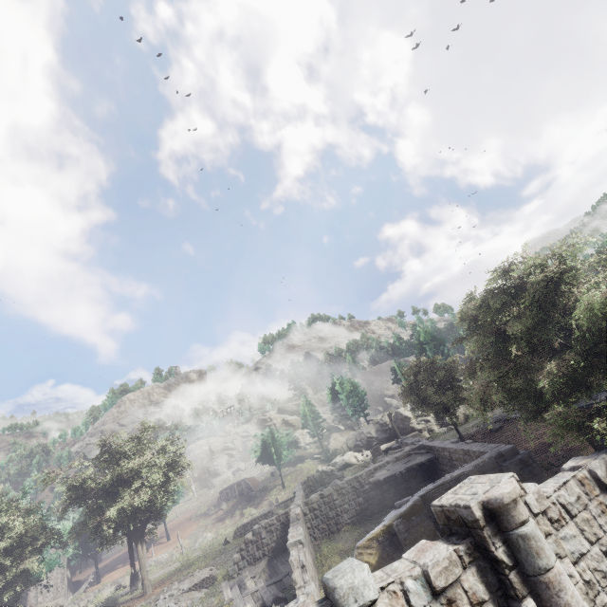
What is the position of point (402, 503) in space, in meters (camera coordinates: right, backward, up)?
(3.85, -11.80, -7.77)

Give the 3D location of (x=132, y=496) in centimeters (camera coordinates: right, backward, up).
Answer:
(-1107, -1962, -1248)

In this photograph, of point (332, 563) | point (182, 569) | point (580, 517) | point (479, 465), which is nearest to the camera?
point (580, 517)

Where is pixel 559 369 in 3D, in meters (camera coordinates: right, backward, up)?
(7.86, -9.33, -2.03)

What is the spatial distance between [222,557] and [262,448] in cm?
2658

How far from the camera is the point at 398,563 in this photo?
5328mm

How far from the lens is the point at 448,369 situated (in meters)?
25.0

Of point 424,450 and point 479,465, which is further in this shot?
point 424,450

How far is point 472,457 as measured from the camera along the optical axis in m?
14.4

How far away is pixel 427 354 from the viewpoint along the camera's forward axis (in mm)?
59531

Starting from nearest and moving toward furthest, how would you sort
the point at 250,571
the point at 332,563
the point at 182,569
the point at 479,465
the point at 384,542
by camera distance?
the point at 384,542 < the point at 479,465 < the point at 332,563 < the point at 250,571 < the point at 182,569

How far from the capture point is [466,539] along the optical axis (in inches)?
215

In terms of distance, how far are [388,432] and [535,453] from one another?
2885 cm

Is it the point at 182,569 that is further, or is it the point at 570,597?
the point at 182,569

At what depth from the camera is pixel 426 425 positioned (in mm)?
42719

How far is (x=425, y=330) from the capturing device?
188 feet

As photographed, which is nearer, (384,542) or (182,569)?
(384,542)

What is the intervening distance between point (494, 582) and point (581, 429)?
14.6 feet

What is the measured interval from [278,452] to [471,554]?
1752 inches

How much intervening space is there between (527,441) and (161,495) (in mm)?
26347

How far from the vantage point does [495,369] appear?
13516mm

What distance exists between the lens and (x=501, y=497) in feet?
17.3

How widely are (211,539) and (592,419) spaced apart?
42.5 m
